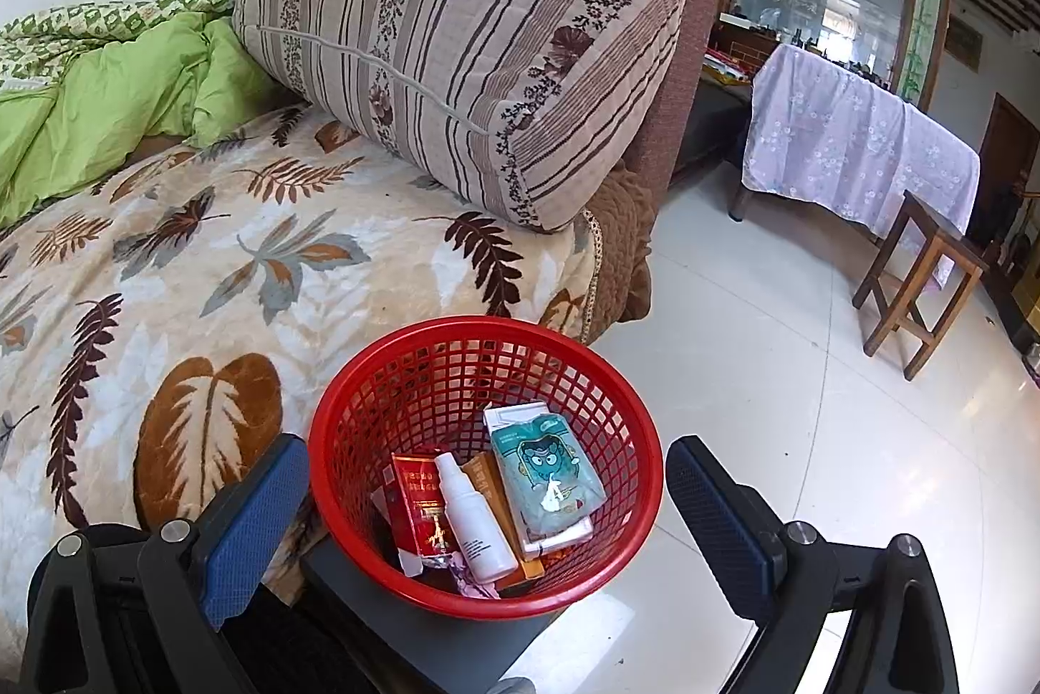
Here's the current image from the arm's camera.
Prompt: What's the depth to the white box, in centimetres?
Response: 32.0

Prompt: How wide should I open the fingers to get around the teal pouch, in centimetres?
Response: 5.8

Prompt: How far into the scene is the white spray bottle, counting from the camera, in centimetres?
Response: 26.2

